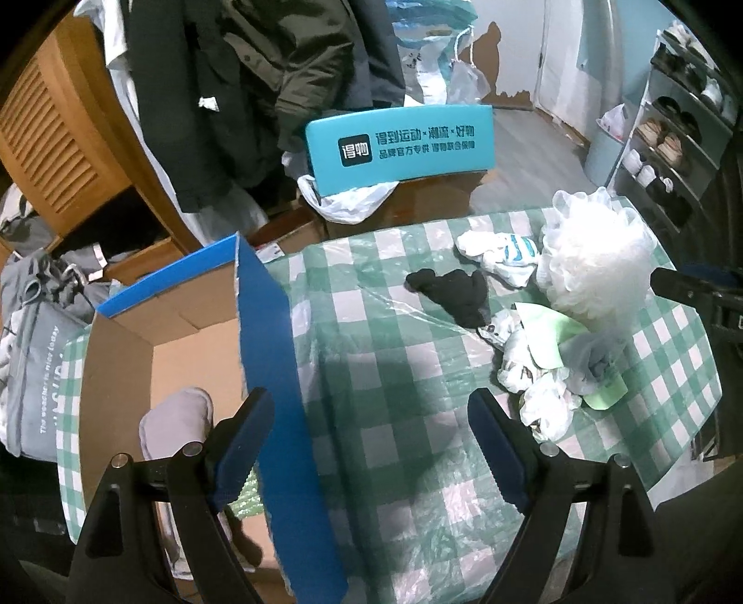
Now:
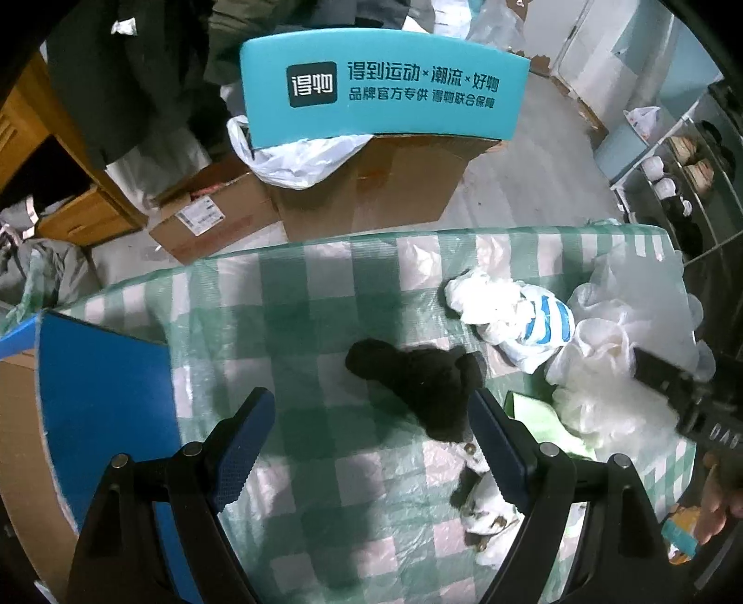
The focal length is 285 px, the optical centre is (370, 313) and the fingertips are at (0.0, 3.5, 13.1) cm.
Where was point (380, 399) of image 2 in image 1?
[429, 310]
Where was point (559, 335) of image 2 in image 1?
[527, 253]
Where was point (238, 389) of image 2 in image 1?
[342, 308]
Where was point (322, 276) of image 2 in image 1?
[385, 246]
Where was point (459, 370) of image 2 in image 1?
[471, 281]
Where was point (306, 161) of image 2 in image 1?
[357, 203]
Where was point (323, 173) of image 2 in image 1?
[370, 210]
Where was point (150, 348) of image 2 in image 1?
[280, 292]
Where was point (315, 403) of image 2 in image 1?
[389, 314]
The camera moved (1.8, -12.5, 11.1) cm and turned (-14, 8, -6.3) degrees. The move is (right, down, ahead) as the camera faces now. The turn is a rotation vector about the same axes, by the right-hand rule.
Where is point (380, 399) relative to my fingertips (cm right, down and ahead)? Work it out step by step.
Match in image 1: (429, 310)
Lens distortion: small
Without the rotation = (429, 310) rotated by (14, -8, 6.3) degrees = (393, 244)
Disparity in y = 244 - 399 = -155 px
Pixels from centre = 244 - 313 = -69 px
Depth = (focal length * move down - pixels from centre * move ahead) / disparity = (285 * (-12.5) - (-69) * 11.1) / (-155) = (-3562.5 - (-765.9)) / (-155) = -2796.6 / (-155) = 18.0 cm
Right of the camera ≈ 0.7 cm
Down from the camera ≈ 5.6 cm
Offset = (right, down, depth) - fingertips = (0.7, 5.6, 18.0) - (0.0, 3.5, 13.1) = (0.7, 2.1, 4.9) cm
Between the fingers? no
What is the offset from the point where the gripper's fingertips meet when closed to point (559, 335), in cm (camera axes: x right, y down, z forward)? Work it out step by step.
Match in image 1: (527, 253)
Lens distortion: too large to triangulate
Depth ≈ 14.9 cm
Right of the camera ≈ 11.8 cm
Down from the camera ≈ 1.4 cm
Offset = (right, down, depth) - fingertips = (11.8, 1.4, 14.9) - (0.0, 3.5, 13.1) = (11.8, -2.1, 1.8) cm
Between the fingers? no
